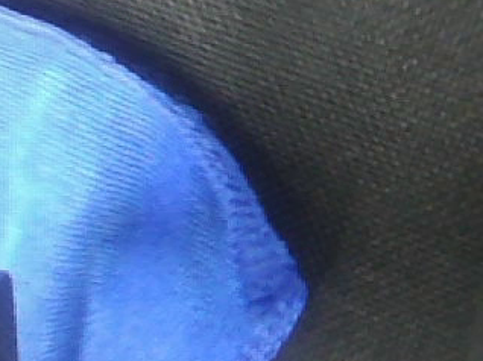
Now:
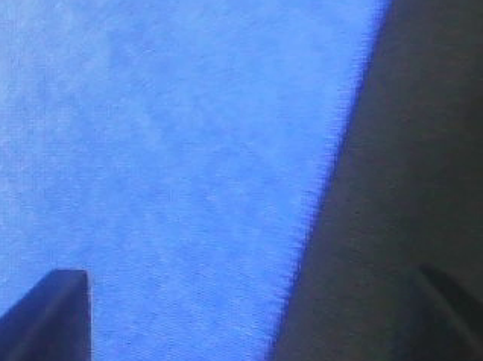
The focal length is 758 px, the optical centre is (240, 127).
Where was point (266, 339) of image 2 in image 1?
out of view
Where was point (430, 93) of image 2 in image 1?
out of view
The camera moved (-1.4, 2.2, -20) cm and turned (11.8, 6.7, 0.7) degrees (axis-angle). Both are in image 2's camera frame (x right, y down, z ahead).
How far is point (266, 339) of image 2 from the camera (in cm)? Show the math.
Match in image 1: out of view, so can't triangulate
Estimated depth: about 31.2 cm
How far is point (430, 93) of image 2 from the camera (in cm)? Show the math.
Match in image 1: out of view, so can't triangulate
Estimated depth: about 30.8 cm
